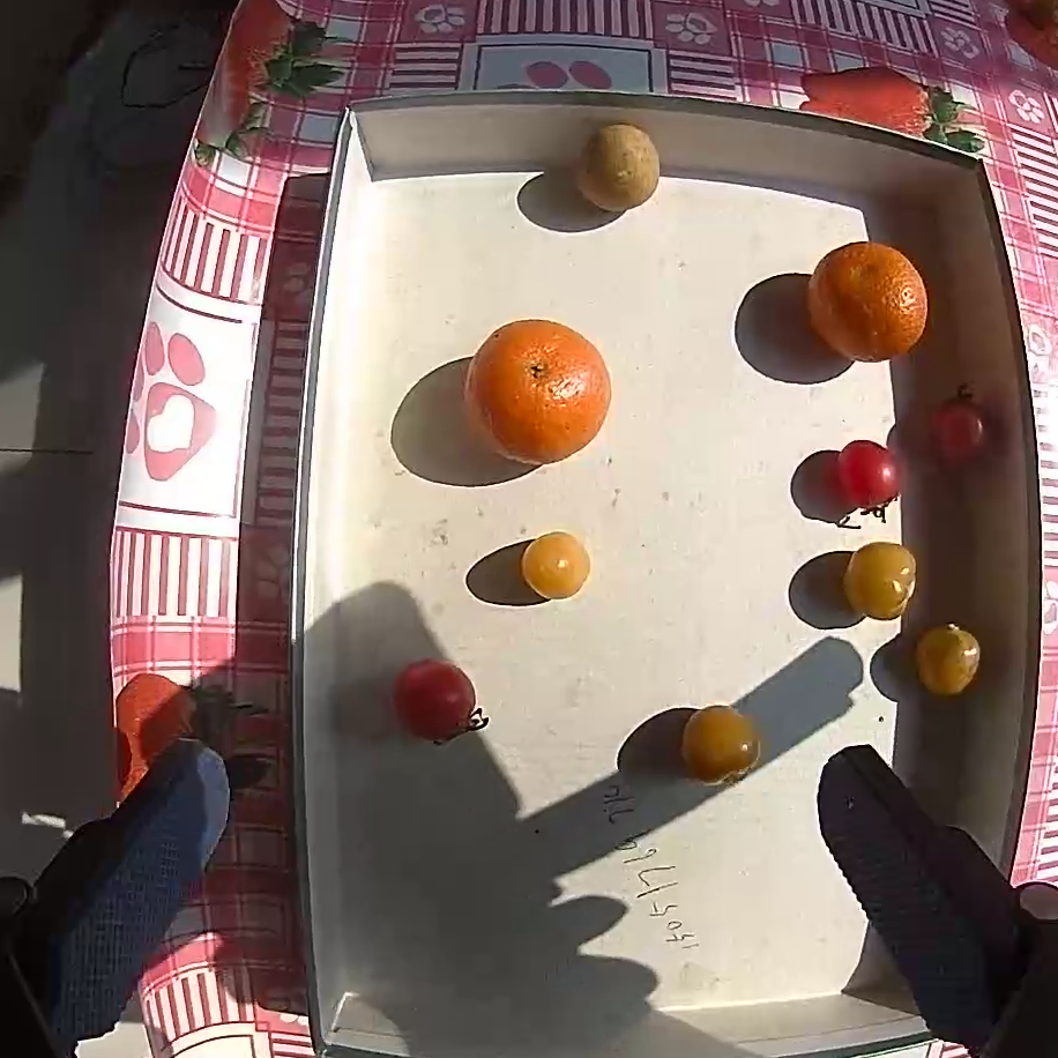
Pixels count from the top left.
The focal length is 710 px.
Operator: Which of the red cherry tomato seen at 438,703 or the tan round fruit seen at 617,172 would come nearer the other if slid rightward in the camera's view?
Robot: the red cherry tomato
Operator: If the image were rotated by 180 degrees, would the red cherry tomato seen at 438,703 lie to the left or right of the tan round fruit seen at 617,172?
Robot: right
